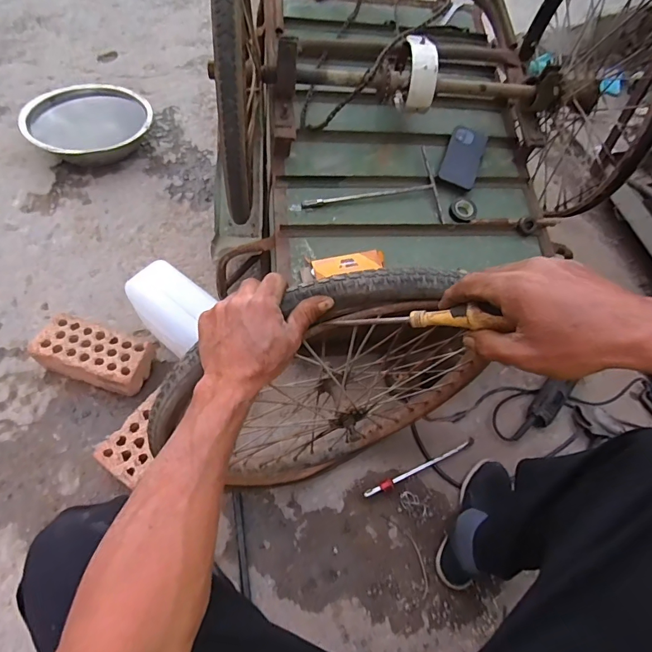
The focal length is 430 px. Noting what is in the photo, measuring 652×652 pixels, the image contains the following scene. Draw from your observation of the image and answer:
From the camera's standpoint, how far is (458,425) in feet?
3.292

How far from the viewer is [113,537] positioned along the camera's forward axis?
313mm

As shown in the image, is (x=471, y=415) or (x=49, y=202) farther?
(x=49, y=202)

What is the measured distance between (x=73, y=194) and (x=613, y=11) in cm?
146.6

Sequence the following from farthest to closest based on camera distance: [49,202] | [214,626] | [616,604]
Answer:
[49,202], [616,604], [214,626]

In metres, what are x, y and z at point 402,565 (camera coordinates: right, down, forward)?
(0.147, 0.462, 0.824)

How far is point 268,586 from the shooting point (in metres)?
0.781

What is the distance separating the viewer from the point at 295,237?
0.866 m

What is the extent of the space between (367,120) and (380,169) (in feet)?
0.449

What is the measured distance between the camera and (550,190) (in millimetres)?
1029

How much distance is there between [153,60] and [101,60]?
0.223 m

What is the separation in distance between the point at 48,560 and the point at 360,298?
36.7 cm

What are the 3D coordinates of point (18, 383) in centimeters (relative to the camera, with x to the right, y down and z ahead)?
(-69.2, 13.0, 96.1)

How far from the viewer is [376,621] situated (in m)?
0.770

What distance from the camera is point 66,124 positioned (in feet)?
4.472

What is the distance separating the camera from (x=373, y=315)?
472mm

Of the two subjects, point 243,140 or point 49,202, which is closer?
point 243,140

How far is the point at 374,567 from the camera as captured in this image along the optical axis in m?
0.817

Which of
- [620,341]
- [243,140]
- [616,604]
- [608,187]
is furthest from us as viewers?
[608,187]

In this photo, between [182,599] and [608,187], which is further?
[608,187]

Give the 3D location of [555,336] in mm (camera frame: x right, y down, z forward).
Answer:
(159, 8, 296)

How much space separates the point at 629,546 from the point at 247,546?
2.015 feet

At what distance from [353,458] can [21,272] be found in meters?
0.999
